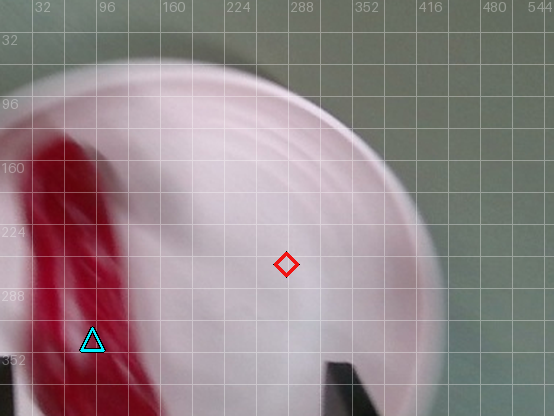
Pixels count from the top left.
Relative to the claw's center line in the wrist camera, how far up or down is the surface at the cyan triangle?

0.009 m up.

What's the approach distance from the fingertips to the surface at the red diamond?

0.049 m.

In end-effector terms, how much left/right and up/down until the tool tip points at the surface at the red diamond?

0.041 m right / 0.028 m up.

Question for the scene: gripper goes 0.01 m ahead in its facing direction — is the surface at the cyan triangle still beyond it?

Yes.

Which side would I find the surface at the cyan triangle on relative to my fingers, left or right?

Left.

